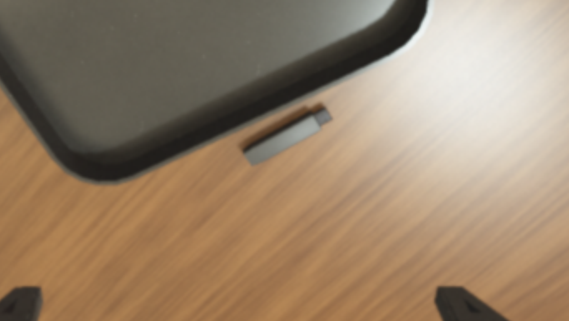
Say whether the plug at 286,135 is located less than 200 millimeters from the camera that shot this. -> nope
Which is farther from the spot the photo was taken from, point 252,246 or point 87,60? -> point 252,246
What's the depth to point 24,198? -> 353 millimeters
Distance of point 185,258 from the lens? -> 385 millimeters
